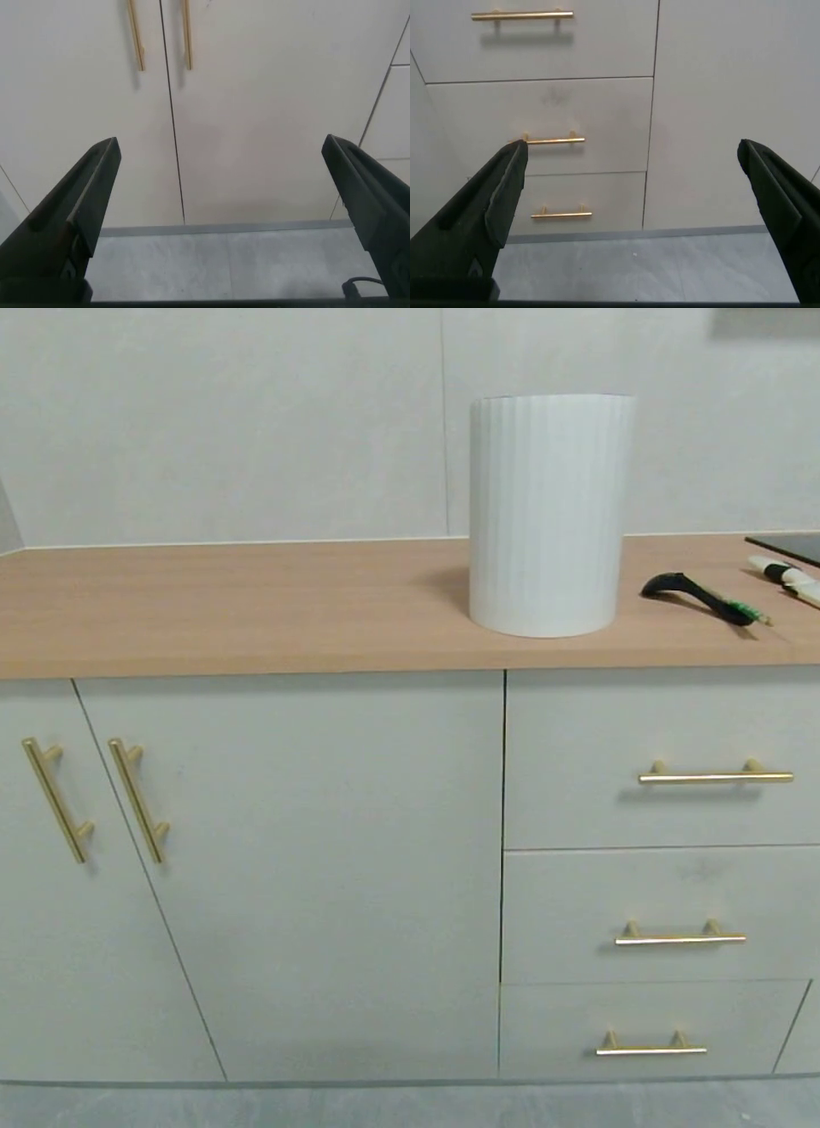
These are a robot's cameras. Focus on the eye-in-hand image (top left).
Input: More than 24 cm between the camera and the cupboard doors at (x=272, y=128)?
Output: yes
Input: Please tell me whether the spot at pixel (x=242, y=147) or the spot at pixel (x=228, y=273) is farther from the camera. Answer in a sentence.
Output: Depth comparison of the spot at pixel (x=242, y=147) and the spot at pixel (x=228, y=273): the farther is the spot at pixel (x=228, y=273).
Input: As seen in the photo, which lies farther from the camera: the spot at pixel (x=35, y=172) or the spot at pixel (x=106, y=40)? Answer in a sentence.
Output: Between the spot at pixel (x=35, y=172) and the spot at pixel (x=106, y=40), the one lying at greater depth is the spot at pixel (x=35, y=172).
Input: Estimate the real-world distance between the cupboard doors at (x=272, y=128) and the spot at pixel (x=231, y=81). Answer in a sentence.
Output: The Euclidean distance from the cupboard doors at (x=272, y=128) to the spot at pixel (x=231, y=81) measures 13.8 cm.
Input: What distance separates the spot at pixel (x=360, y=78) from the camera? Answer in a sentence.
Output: Along the camera's viewing axis, the spot at pixel (x=360, y=78) is 51.6 cm out.
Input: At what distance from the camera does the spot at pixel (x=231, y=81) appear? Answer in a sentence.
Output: Seen from the camera, the spot at pixel (x=231, y=81) lies at a depth of 50.0 cm.
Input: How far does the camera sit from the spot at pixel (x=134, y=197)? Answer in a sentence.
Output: From the viewpoint of this photo, the spot at pixel (x=134, y=197) is 66.7 cm away.
